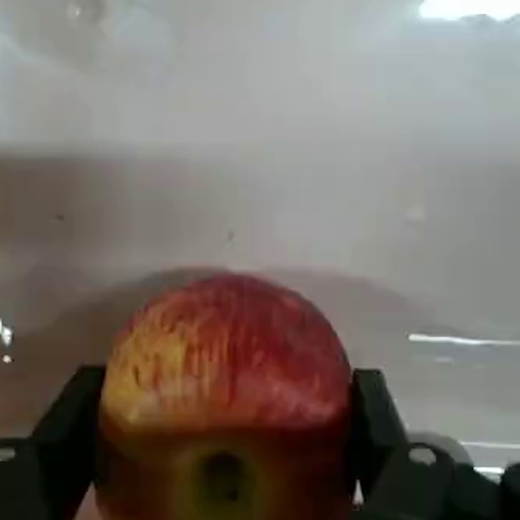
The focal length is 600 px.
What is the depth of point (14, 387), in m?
0.20
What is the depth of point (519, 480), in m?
0.10
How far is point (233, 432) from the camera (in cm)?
12.2
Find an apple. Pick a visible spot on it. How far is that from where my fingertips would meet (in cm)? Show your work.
Where the fingertips would meet: at (233, 391), depth ≈ 15.6 cm
Apple: at (222, 421), depth ≈ 12.1 cm
Ahead = object depth − fingertip depth = 12.1 − 15.6 = -3.5 cm
Right of the fingertips ≈ 0.0 cm
Down from the fingertips ≈ -0.5 cm
Total distance = √(ahead² + right² + down²) = √((-3.5)² + 0.0² + (-0.5)²) = 3.5 cm
